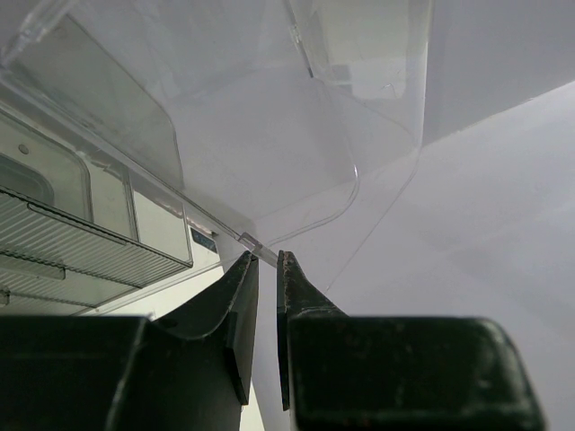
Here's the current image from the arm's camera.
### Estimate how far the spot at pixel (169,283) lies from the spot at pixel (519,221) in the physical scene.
around 682 millimeters

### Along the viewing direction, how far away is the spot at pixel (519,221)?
around 687 millimeters

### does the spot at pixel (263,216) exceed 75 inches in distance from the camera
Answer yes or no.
no

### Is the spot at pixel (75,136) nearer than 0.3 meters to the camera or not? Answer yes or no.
no

